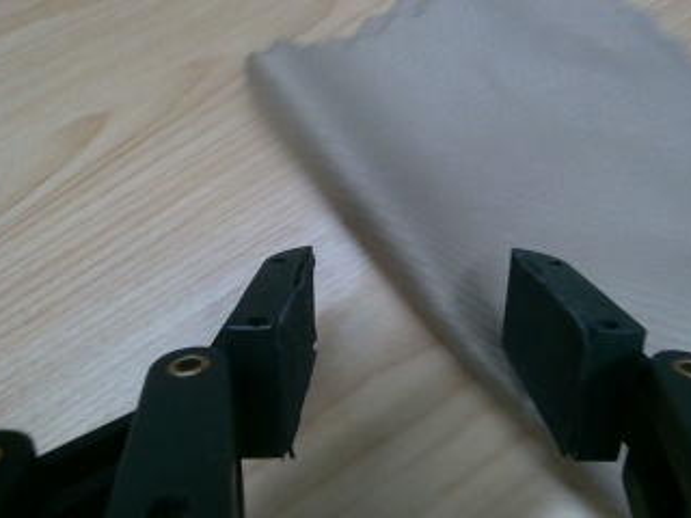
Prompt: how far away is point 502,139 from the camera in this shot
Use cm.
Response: 13.4

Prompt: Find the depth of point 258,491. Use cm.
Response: 10.3

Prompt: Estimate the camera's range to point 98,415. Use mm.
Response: 111

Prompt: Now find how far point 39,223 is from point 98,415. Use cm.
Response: 5.7

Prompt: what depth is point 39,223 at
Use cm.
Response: 13.2

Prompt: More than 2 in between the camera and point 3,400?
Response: Yes

